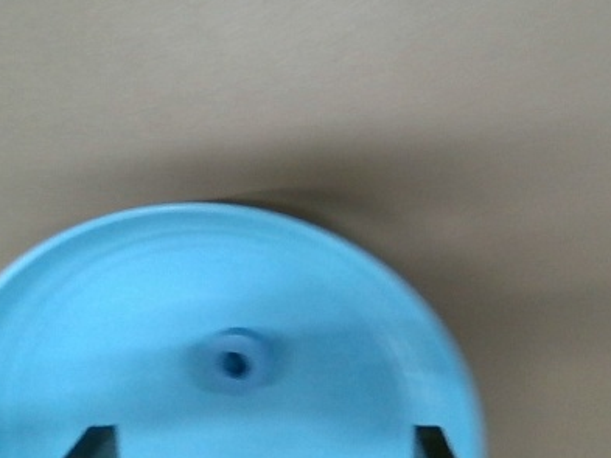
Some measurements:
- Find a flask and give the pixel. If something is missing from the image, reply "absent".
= absent
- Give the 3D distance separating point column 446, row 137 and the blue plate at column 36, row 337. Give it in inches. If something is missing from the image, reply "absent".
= 6.5
